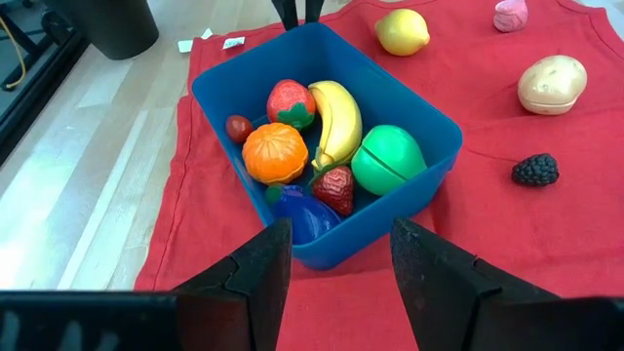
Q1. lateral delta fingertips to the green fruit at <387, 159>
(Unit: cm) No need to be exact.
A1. 4 cm to the right

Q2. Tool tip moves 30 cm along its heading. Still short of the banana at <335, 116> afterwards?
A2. No

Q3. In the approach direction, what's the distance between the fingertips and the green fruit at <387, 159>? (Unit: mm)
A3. 102 mm

